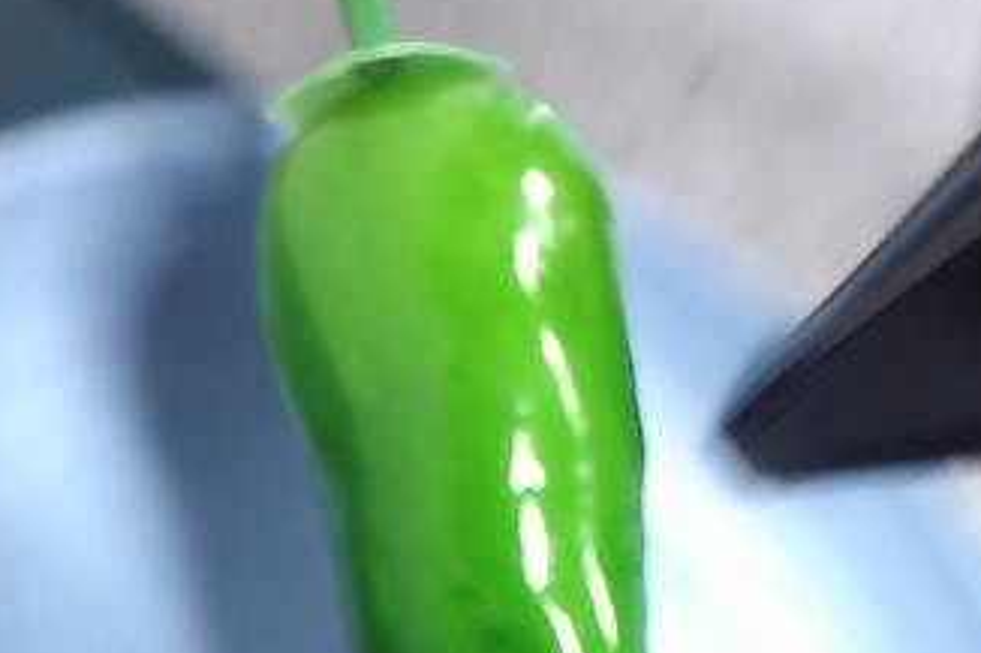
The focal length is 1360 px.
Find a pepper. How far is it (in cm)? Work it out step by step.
Pixel: (476, 573)
Opposite edges: (350, 571), (642, 530)
Apparent size = √((642 - 350)² + (571 - 530)²) = 295 px
Real size ≈ 2.4 cm
Distance = focal length · real size / apparent size = 1360 · 2.4 / 295 = 11.1 cm
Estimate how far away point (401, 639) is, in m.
0.110
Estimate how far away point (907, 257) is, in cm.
18.4
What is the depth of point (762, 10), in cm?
49.1
